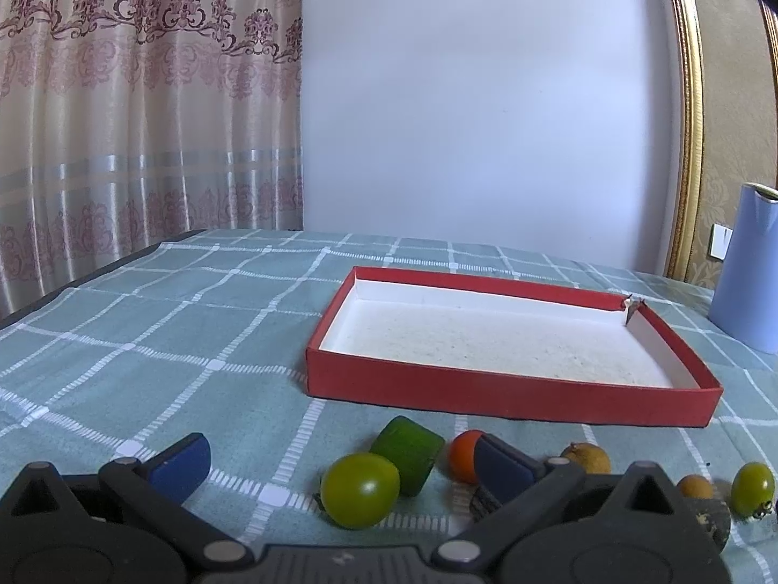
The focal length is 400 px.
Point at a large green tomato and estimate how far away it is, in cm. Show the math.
Pixel: (360, 486)
Endpoints: (331, 518), (389, 460)
Apparent size = sqrt((389 - 331)**2 + (518 - 460)**2) = 82 px
Actual size ~ 3.5 cm
Depth = focal length * actual size / apparent size = 400 * 3.5 / 82 = 17.1 cm
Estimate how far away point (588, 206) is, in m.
0.940
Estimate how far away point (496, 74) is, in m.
0.908
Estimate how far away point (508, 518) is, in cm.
6.9
